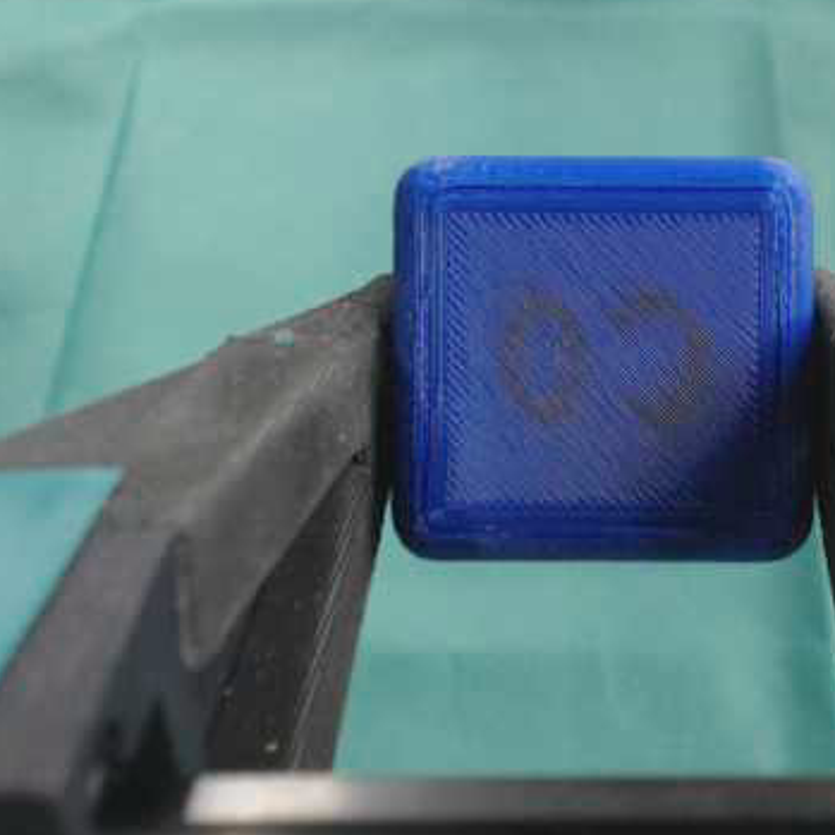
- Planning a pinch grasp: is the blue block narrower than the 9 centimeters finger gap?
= Yes
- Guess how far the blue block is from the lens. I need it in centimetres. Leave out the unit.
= 15.1
